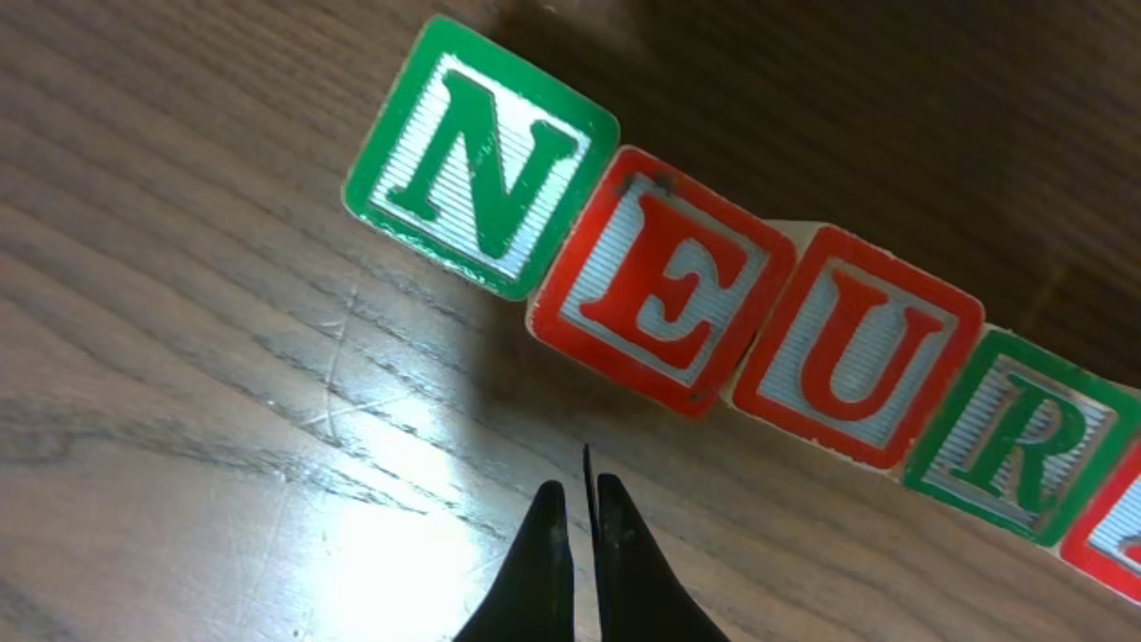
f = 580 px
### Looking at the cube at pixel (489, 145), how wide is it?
Around 2.9 cm.

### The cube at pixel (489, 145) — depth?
Around 7.8 cm.

